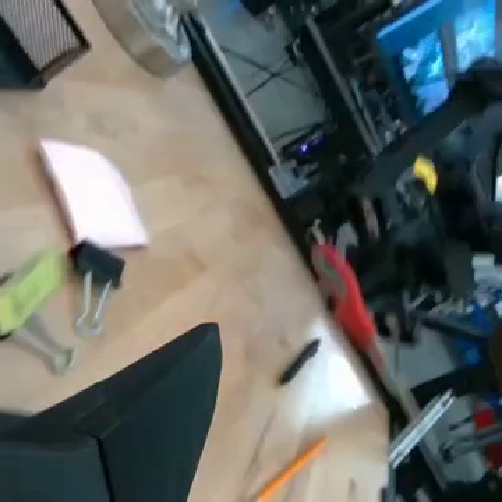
To face the orange pencil head-on, the hand should translate 13 millimetres left and 272 millimetres down.
Relative to the camera, the orange pencil sits at a depth of 434 millimetres.
